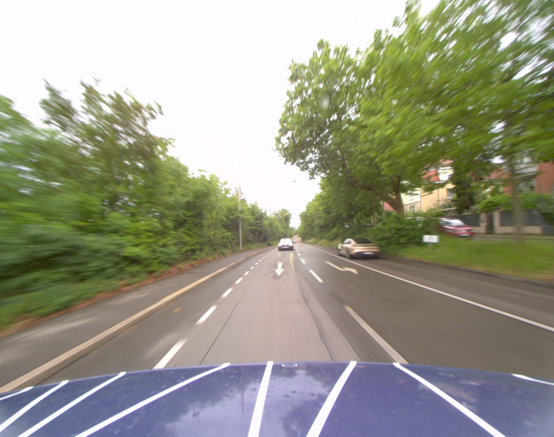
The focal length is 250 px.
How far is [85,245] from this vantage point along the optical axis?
6214 mm

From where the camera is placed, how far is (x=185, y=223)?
46.8ft

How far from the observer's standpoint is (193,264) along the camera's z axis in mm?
12911

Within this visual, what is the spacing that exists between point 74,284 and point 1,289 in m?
1.17

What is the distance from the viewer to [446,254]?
1169 cm

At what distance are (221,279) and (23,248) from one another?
20.1 ft

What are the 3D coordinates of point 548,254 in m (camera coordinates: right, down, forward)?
(8.54, 1.17, 7.91)

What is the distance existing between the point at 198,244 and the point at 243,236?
14635 mm

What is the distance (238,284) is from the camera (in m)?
8.72

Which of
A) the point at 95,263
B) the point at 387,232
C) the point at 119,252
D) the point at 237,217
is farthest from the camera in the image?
the point at 237,217

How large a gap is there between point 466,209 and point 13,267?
1398 inches

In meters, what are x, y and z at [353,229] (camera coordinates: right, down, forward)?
(9.41, 1.35, 30.57)

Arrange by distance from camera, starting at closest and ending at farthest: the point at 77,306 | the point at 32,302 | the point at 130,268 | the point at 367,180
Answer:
the point at 32,302, the point at 77,306, the point at 130,268, the point at 367,180

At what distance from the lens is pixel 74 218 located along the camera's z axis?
26.7 feet

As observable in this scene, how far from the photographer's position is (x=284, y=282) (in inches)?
343

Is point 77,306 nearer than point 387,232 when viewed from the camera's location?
Yes

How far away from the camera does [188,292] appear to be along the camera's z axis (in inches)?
281

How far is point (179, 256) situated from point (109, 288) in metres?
5.39

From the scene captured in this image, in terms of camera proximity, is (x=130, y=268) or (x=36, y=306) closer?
(x=36, y=306)

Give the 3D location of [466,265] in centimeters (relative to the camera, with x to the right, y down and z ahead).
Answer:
(747, 189, 981)

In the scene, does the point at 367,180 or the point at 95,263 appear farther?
the point at 367,180

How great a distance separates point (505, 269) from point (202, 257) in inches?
543

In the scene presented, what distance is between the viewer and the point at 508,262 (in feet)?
27.5
